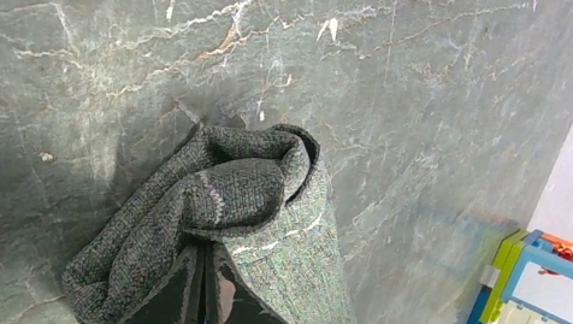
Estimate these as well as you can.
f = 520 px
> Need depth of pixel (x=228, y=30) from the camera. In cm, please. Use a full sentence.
The distance from the camera to pixel (x=228, y=30) is 14.4 cm.
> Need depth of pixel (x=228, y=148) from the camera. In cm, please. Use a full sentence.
The distance from the camera to pixel (x=228, y=148) is 15.1 cm.
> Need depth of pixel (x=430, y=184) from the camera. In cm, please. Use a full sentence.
The distance from the camera to pixel (x=430, y=184) is 33.2 cm.
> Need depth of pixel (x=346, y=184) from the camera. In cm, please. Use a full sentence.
The distance from the camera to pixel (x=346, y=184) is 23.8 cm.
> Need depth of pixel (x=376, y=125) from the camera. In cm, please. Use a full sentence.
The distance from the camera to pixel (x=376, y=125) is 24.1 cm.
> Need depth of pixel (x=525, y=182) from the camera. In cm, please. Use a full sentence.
The distance from the camera to pixel (x=525, y=182) is 57.8 cm.
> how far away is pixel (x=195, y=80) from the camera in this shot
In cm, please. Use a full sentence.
In camera coordinates, pixel (x=195, y=80) has a depth of 14.0 cm.
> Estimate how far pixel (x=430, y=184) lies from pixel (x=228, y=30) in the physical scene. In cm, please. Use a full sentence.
The real-world distance between pixel (x=228, y=30) and pixel (x=430, y=184) is approximately 22.0 cm.
